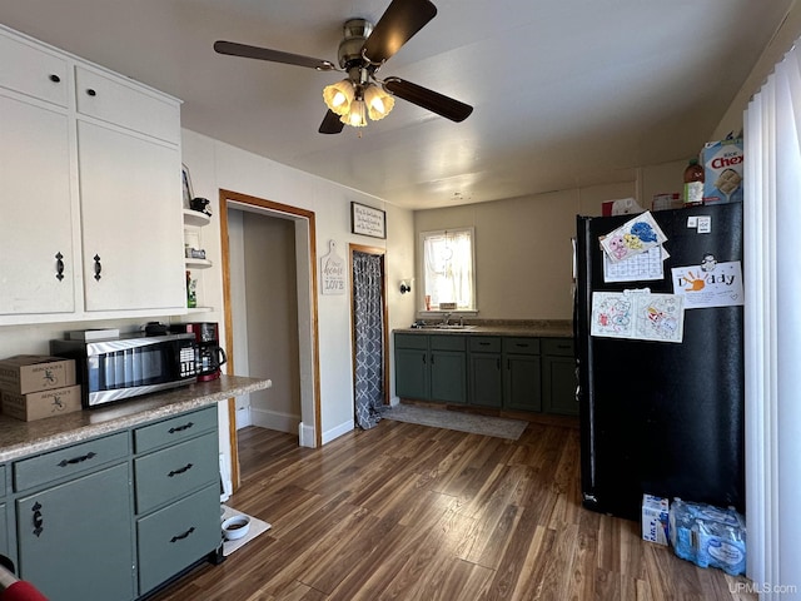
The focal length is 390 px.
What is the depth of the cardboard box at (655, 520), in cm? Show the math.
Edges: (655, 496), (654, 543)
Physical size ~ 26.5 cm
Size in the image = sqrt((655 - 654)**2 + (543 - 496)**2) = 47 px
Distance = focal length * physical size / size in the image = 390 * 26.5 / 47 = 219.9 cm
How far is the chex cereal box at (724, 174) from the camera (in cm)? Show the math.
Edges: (723, 139), (722, 203)
Physical size ~ 33.9 cm
Size in the image = sqrt((723 - 722)**2 + (203 - 139)**2) = 64 px
Distance = focal length * physical size / size in the image = 390 * 33.9 / 64 = 206.6 cm
